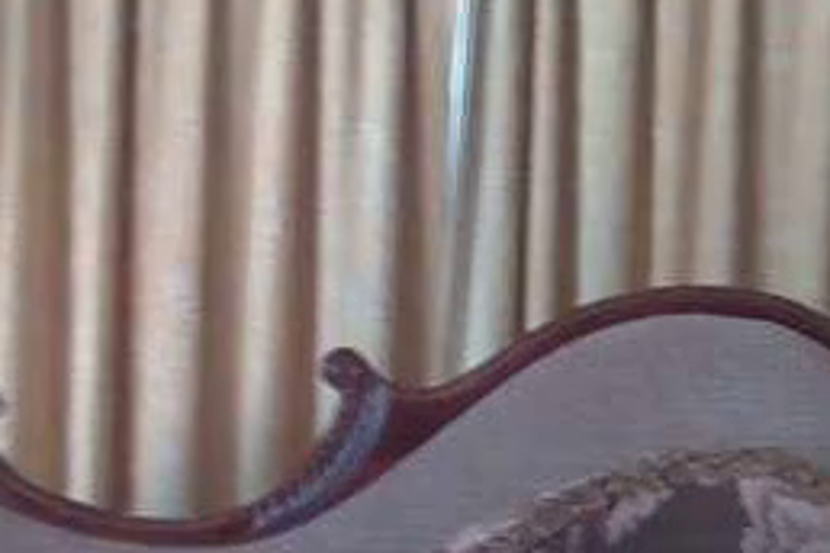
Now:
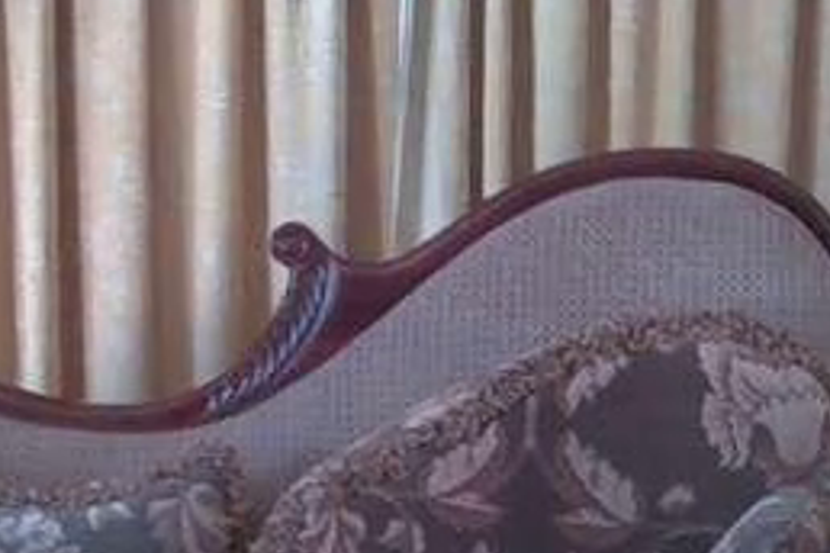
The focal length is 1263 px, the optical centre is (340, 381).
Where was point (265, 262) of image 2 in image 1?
[314, 385]
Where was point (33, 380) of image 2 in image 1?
[83, 492]
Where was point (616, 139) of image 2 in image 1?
[658, 276]
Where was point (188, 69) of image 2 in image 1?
[244, 195]
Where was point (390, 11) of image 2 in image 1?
[441, 145]
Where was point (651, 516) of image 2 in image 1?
out of view
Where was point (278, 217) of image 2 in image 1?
[328, 341]
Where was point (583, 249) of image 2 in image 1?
[626, 382]
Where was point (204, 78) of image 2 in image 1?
[259, 204]
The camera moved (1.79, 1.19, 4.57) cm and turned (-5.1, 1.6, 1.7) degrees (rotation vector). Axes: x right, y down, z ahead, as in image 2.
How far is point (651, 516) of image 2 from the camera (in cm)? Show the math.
In image 1: out of view, so can't triangulate
Depth ≈ 147.9 cm
